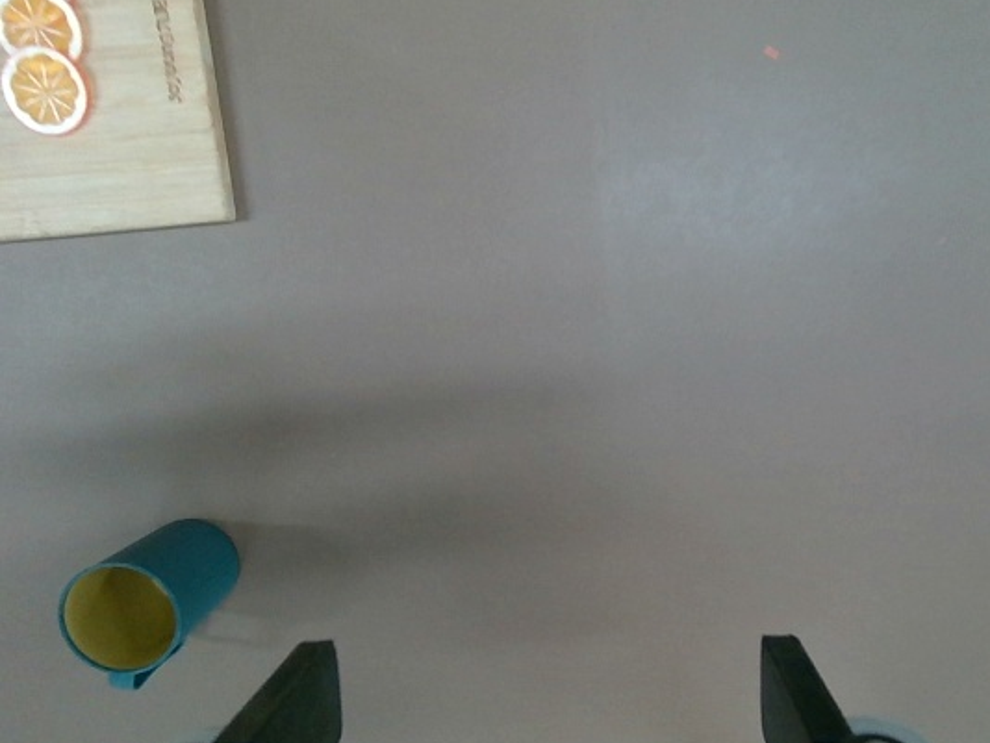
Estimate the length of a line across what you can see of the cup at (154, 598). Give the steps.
Real size: about 7.2 cm
Edges: (113, 557), (189, 633)
Size in the image = sqrt((189 - 113)^2 + (633 - 557)^2) = 107 px
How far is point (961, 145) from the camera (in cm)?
54.1
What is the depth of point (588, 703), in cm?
60.6
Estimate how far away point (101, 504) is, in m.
0.572
